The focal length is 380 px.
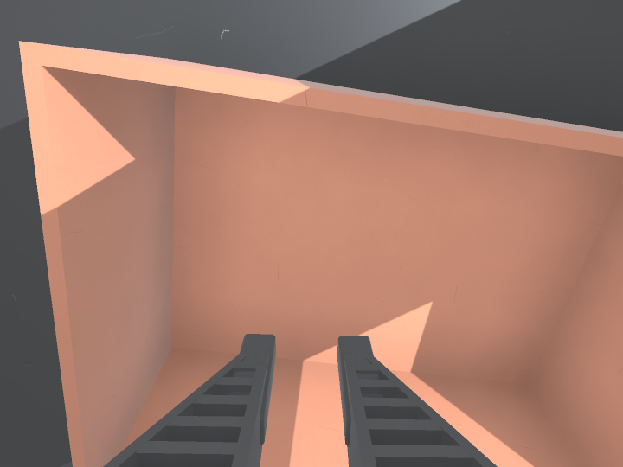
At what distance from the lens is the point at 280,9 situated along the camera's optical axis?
5.81 inches

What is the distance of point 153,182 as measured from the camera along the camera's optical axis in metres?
0.144

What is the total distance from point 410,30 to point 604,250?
0.134 meters

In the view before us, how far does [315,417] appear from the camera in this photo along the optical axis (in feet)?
0.577

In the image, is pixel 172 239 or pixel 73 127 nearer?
pixel 73 127

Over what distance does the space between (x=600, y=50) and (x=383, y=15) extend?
9.0 cm

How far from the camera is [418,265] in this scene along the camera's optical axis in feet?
0.618

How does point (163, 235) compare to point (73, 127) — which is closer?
point (73, 127)

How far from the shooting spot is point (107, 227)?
0.111 m

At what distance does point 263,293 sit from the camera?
0.193 metres

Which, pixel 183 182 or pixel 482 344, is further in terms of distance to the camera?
pixel 482 344

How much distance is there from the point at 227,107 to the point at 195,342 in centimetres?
12.2

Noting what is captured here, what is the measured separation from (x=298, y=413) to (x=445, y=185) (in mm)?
124

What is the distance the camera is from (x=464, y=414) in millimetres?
191

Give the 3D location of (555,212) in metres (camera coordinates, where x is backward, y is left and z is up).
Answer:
(-0.179, -0.114, 0.010)

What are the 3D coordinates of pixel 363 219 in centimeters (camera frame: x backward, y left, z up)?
(-17.8, -2.4, 0.7)

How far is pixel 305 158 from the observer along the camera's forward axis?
0.548ft
